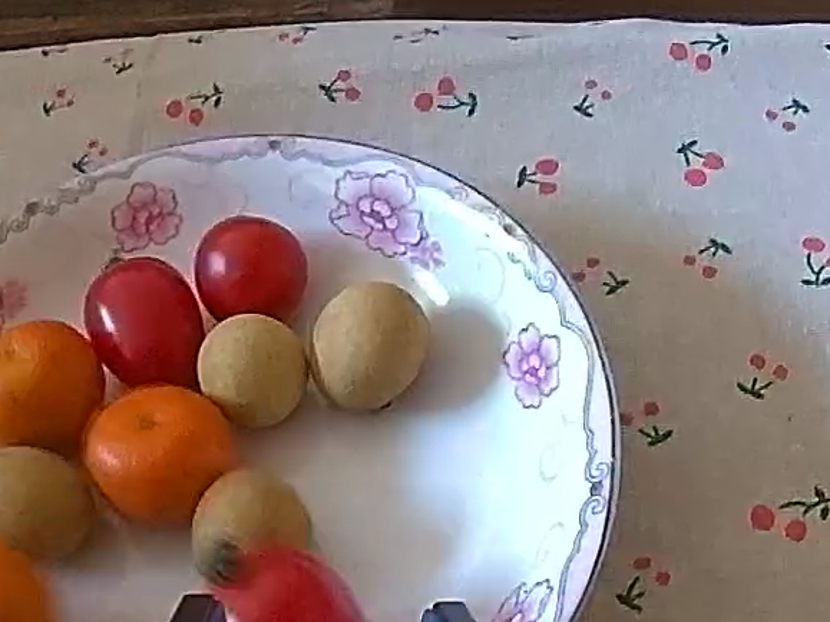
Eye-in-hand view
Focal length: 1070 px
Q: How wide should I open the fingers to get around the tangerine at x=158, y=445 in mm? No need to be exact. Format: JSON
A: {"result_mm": 30}
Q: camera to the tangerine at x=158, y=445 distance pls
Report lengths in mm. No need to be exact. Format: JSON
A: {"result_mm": 231}
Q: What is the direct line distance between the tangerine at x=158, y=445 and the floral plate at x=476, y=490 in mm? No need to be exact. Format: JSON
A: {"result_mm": 70}
